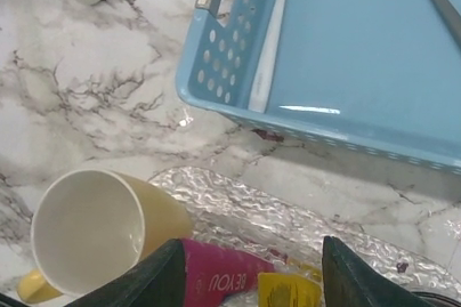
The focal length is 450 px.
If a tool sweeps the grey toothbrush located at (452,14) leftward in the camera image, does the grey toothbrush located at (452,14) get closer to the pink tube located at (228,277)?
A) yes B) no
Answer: A) yes
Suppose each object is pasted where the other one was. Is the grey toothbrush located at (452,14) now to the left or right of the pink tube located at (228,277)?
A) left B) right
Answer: A) left
